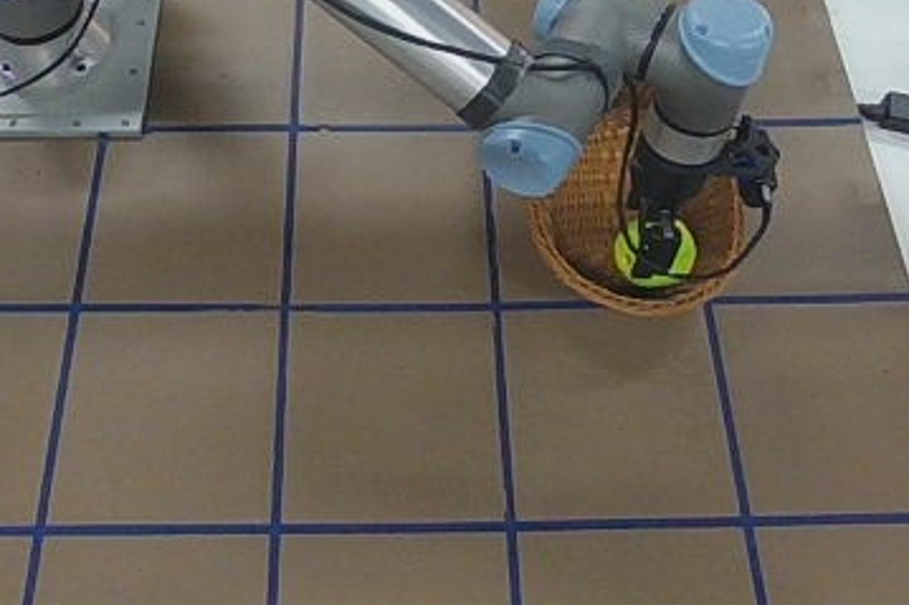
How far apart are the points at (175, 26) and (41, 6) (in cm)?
22.4
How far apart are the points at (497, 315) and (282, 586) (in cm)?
36.3
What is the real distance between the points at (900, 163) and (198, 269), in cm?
92.2
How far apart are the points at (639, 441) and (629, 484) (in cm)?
4.7
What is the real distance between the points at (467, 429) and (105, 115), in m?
0.591
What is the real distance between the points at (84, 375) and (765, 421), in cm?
73.8
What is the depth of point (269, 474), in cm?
97.4
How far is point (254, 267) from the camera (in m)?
1.089
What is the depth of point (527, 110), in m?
0.724
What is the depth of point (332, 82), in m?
1.217
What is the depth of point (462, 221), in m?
1.118
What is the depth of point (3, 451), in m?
0.986
